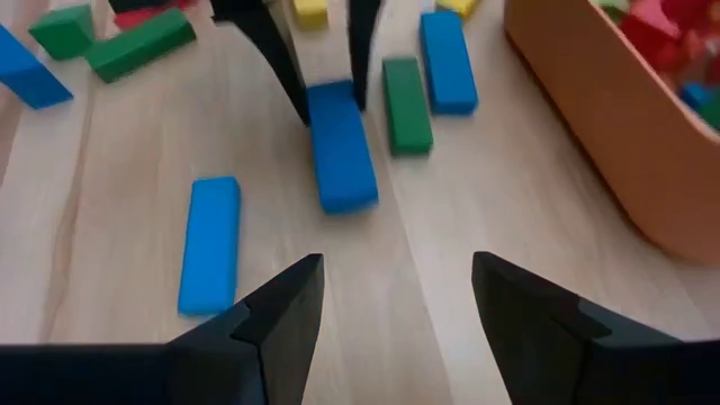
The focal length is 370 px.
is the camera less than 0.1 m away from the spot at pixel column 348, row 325 No
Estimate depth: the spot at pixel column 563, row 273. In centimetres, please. 20.1 cm
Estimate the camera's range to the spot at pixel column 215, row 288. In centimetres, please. 18.1 cm
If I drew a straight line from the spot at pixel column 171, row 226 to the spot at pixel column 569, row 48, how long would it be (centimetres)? 25.5 cm
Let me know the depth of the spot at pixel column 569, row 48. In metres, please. 0.213 m
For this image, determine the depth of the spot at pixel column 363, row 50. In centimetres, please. 19.7 cm
